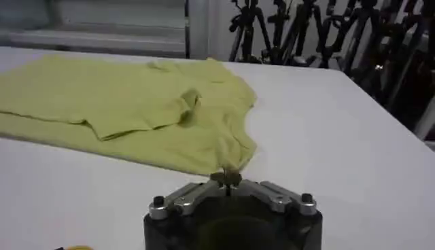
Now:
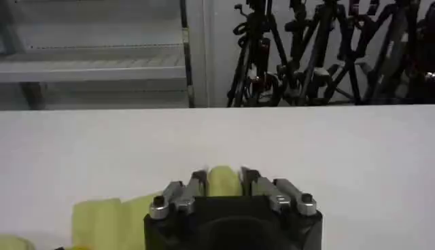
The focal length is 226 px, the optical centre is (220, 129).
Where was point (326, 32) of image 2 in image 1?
[304, 27]
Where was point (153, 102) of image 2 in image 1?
hidden
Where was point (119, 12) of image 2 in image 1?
out of view
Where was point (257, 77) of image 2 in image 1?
[242, 58]
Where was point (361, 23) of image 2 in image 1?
[338, 22]
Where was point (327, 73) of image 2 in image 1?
[305, 62]
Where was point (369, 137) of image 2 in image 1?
[271, 77]
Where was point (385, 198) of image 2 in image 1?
[255, 93]
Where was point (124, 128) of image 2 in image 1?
[135, 62]
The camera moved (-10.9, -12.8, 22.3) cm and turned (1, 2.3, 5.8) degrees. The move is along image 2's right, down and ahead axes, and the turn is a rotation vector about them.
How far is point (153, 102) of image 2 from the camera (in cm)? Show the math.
Same point in image 1: hidden, so can't triangulate
Depth: about 122.7 cm
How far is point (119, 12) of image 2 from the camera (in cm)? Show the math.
Same point in image 1: out of view, so can't triangulate
Depth: about 104.0 cm
